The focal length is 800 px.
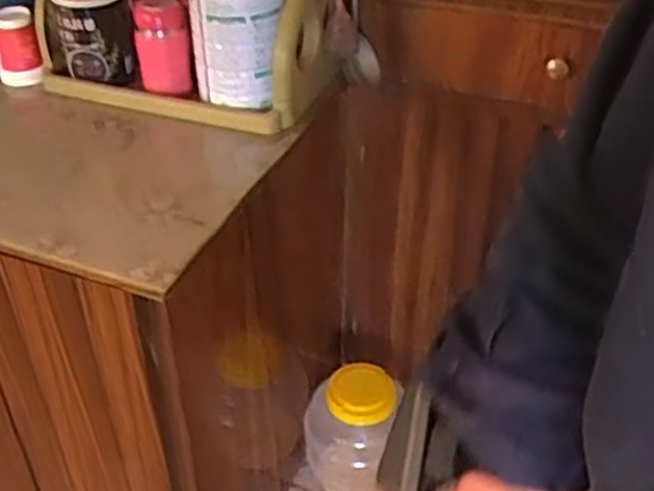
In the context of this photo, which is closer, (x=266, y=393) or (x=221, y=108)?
(x=221, y=108)

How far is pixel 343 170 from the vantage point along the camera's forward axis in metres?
1.287

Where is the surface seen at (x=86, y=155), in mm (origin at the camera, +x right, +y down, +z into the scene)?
(-292, -109, 962)

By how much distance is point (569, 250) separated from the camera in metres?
0.385

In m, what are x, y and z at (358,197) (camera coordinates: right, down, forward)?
(0.053, -0.082, 1.371)

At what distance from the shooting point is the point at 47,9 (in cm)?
102.7

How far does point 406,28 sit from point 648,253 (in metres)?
1.074

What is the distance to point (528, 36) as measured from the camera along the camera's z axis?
3.515 ft

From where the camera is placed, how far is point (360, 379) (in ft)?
4.378

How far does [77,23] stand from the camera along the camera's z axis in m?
1.059

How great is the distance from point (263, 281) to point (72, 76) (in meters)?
0.444

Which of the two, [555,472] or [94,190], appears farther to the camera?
[94,190]

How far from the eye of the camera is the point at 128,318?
2.837ft

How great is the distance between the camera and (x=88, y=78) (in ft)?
3.572

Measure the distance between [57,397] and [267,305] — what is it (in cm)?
44.7

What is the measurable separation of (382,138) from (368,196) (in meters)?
0.115

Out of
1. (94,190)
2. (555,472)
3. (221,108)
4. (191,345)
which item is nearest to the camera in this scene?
(555,472)

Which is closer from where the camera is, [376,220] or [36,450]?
[36,450]

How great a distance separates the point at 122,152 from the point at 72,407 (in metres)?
0.340

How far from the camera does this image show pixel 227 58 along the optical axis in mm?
1002

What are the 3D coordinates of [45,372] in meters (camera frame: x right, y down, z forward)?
(-0.364, 0.164, 1.006)

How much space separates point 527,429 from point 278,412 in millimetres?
1072

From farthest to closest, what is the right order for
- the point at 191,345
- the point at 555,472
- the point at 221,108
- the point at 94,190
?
the point at 191,345 > the point at 221,108 > the point at 94,190 > the point at 555,472
